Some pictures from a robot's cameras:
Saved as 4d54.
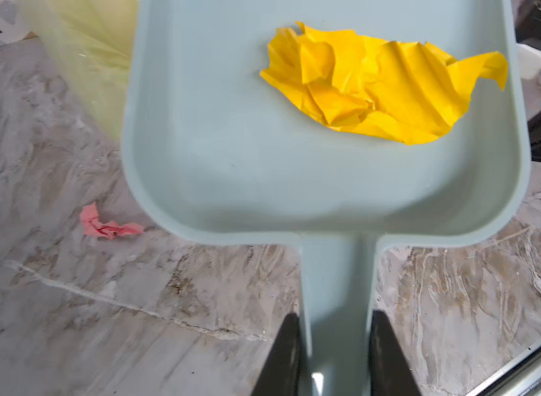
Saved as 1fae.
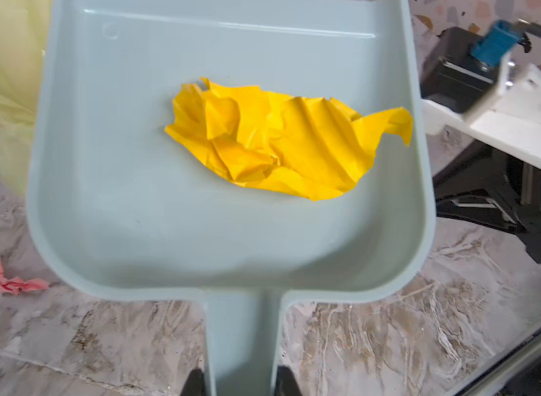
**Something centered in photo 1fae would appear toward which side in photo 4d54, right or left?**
right

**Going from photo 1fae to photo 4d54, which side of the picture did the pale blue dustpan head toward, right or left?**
right

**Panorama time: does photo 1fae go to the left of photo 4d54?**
no

